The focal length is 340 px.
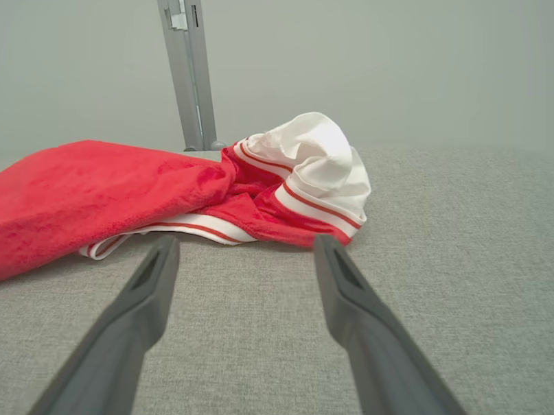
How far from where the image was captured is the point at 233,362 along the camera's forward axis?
0.185 metres

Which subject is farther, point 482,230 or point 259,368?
point 482,230

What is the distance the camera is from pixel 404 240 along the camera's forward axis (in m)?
0.271

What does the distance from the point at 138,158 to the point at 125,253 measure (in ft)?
0.287

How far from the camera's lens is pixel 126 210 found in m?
0.235

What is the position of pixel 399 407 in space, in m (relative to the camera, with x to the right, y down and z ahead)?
(0.022, 0.036, 0.063)

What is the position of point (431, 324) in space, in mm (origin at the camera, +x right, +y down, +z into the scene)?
(92, 70, 212)

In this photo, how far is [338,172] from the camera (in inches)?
9.16

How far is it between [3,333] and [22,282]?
0.145 ft

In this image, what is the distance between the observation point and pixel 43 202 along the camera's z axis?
22.3 cm

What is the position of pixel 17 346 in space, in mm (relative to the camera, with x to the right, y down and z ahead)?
(-159, 86, 184)

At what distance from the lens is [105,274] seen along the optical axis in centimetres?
23.0

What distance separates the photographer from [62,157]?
27.6 centimetres

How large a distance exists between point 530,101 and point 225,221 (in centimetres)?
58.6

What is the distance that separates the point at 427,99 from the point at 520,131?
17.6 cm

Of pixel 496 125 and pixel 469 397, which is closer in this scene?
pixel 469 397

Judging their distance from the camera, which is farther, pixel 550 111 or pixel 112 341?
pixel 550 111

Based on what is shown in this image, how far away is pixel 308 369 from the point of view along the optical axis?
0.605 feet

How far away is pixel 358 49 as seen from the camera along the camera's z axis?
551mm

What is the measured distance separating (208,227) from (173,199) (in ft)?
0.110

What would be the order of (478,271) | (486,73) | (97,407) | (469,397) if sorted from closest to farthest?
(97,407), (469,397), (478,271), (486,73)

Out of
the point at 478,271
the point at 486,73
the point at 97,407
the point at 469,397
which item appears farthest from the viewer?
the point at 486,73

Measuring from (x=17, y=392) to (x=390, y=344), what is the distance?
7.96 inches
